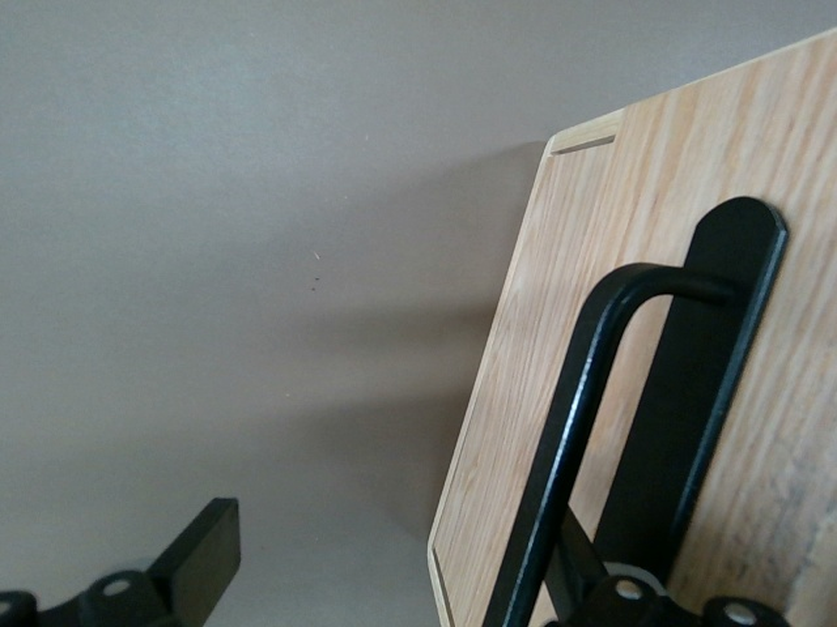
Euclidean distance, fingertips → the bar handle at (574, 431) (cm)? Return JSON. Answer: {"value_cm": 7.0}
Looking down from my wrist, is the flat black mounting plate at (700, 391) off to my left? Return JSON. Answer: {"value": false}
